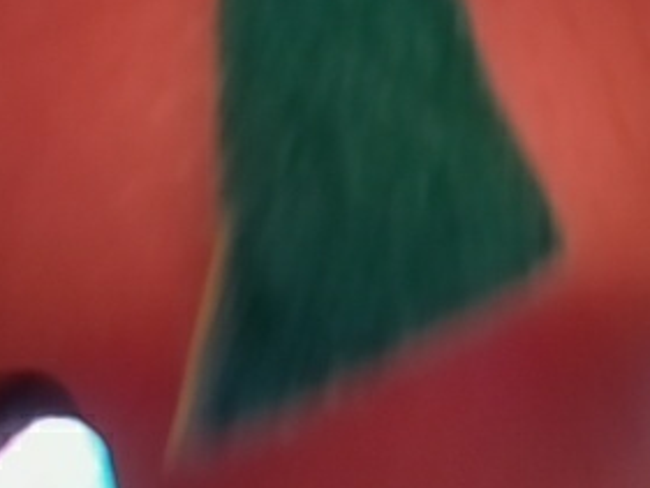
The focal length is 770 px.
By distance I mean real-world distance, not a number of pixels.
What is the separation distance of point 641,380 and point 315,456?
0.046 m

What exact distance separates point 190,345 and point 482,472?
0.140ft

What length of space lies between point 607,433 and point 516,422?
0.042 ft

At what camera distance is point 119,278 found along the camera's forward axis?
105 mm

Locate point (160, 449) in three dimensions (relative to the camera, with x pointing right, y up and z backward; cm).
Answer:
(-2.2, -2.7, -10.6)

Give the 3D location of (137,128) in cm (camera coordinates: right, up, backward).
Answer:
(-2.5, 1.5, -10.4)

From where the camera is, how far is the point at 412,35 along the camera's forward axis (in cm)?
7.3

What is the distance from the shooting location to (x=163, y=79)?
0.104 meters

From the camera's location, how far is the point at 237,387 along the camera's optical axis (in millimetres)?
73

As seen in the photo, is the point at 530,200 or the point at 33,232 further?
the point at 33,232

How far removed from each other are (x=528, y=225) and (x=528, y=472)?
4.6cm

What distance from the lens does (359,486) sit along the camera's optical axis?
10.6cm

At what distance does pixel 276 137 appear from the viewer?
0.241ft

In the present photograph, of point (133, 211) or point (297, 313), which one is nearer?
point (297, 313)

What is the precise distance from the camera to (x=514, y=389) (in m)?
0.105

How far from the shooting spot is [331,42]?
0.073m

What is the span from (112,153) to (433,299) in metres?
0.053

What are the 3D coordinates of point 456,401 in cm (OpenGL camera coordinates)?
(1.8, -2.1, -10.5)

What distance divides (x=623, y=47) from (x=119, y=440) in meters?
0.087

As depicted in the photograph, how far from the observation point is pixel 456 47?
74 millimetres

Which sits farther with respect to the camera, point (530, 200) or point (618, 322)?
point (618, 322)
